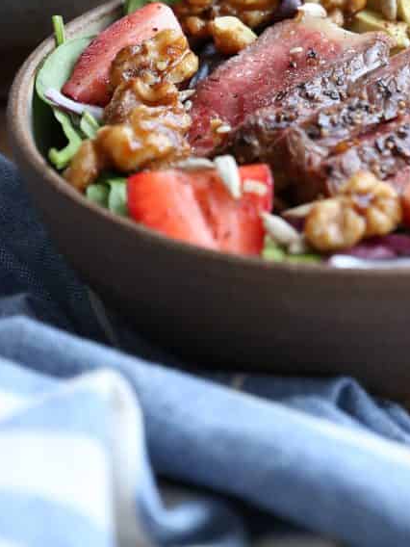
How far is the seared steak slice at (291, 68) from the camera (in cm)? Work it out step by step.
Edge pixels: (192, 144), (371, 33)
Physical size ≈ 5.5 cm
Apparent size = √((371 - 192)² + (144 - 33)²) = 211 px
Focal length ≈ 2490 px
Distance = focal length × physical size / apparent size = 2490 × 5.5 / 211 = 64.9 cm
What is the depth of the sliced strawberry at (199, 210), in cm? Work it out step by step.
Edge pixels: (126, 204), (273, 204)
Physical size ≈ 3.5 cm
Apparent size = 273 - 126 = 147 px
Distance = focal length × physical size / apparent size = 2490 × 3.5 / 147 = 59.3 cm
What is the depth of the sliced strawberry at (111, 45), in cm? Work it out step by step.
Edge pixels: (71, 100), (167, 5)
Physical size ≈ 3.6 cm
Apparent size = √((167 - 71)² + (100 - 5)²) = 135 px
Distance = focal length × physical size / apparent size = 2490 × 3.6 / 135 = 66.4 cm
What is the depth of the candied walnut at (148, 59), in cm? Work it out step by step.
Edge pixels: (112, 65), (198, 61)
Physical size ≈ 2.3 cm
Apparent size = √((198 - 112)² + (65 - 61)²) = 86 px
Distance = focal length × physical size / apparent size = 2490 × 2.3 / 86 = 66.6 cm
